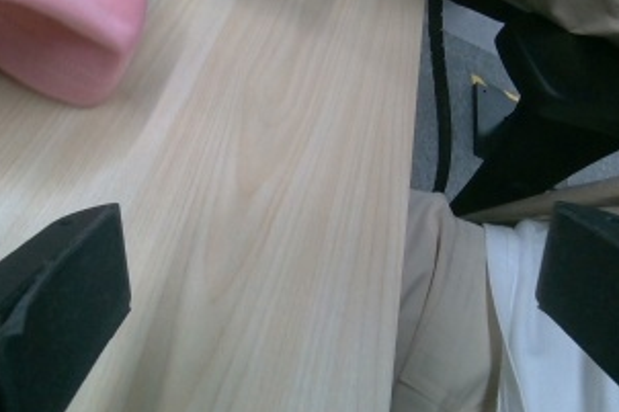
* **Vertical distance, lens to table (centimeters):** 14.8
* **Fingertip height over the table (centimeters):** 5.6
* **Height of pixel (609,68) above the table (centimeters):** 2.0
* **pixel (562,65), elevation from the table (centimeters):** 1.5
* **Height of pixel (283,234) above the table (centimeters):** 0.0
